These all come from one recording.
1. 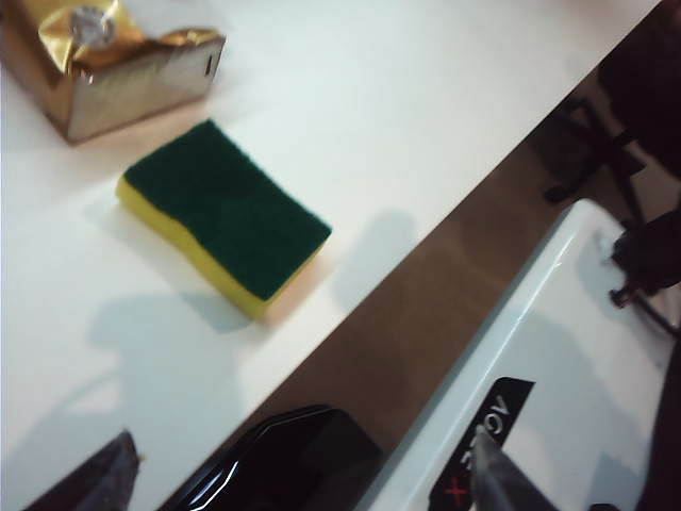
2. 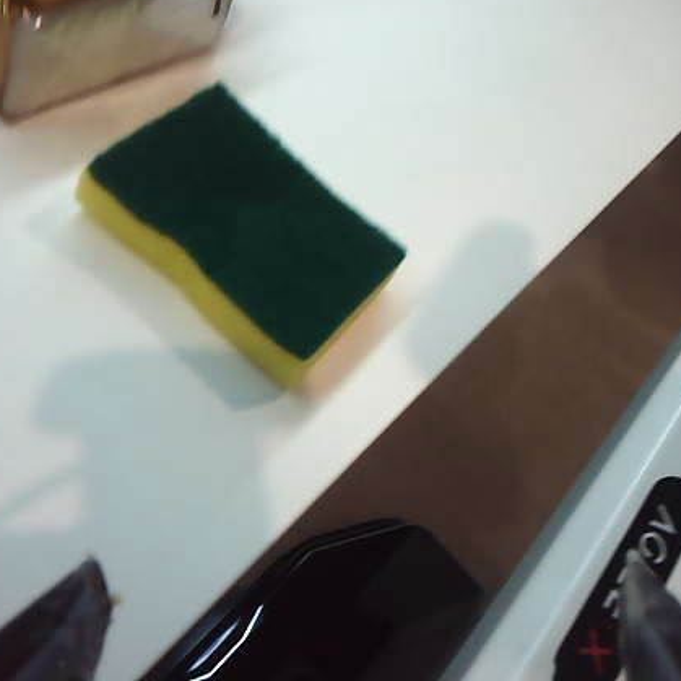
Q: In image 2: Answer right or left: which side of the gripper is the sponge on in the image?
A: left
